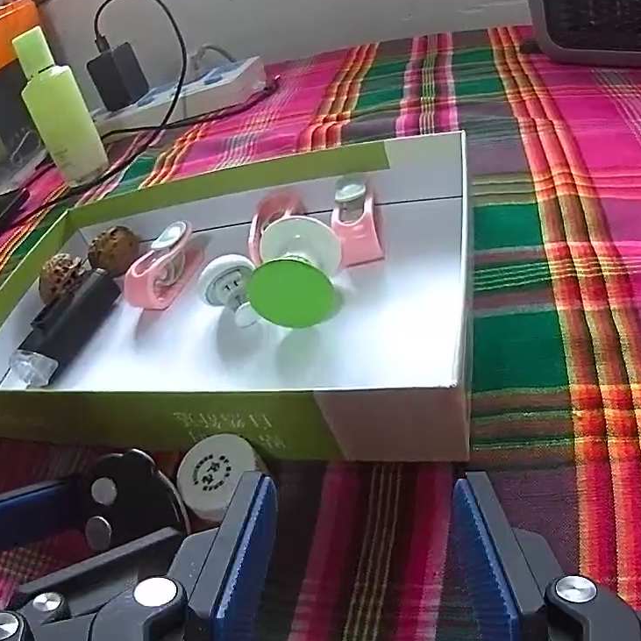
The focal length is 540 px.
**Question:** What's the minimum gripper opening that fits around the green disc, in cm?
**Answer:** 3.3 cm

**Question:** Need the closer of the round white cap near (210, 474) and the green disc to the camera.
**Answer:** The round white cap

